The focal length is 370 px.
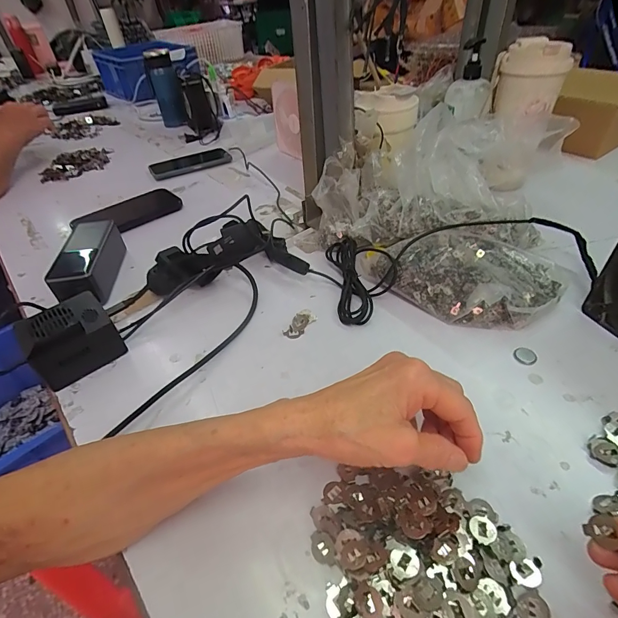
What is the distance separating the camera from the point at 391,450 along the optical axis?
218 millimetres

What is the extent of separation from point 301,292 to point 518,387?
0.804ft

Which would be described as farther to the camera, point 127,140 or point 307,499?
point 127,140

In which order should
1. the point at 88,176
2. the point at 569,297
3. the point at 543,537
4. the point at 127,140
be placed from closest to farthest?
1. the point at 543,537
2. the point at 569,297
3. the point at 88,176
4. the point at 127,140

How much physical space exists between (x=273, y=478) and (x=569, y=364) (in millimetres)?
289

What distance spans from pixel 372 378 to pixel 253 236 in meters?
0.310

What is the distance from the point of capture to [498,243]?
412mm

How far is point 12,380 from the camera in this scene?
2.344ft

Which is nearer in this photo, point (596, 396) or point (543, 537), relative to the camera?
point (543, 537)

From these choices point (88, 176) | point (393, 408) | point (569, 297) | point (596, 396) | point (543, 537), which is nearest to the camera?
point (393, 408)

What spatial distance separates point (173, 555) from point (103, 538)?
4.6 centimetres

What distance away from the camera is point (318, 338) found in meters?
0.389

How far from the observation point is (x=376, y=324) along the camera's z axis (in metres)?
0.398

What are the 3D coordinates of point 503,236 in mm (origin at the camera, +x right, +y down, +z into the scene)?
(215, -80, 414)

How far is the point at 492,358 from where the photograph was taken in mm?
359

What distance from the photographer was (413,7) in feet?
4.592

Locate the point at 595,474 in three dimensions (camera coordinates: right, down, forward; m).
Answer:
(0.209, 0.121, 0.273)

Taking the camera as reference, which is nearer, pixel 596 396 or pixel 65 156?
pixel 596 396

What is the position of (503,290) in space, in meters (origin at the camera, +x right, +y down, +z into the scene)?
(0.186, -0.018, 0.359)

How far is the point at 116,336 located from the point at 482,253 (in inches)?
15.57

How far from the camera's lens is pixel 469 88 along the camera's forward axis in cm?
60.8

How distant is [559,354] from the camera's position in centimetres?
35.9

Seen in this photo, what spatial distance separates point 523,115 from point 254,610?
63.6 cm
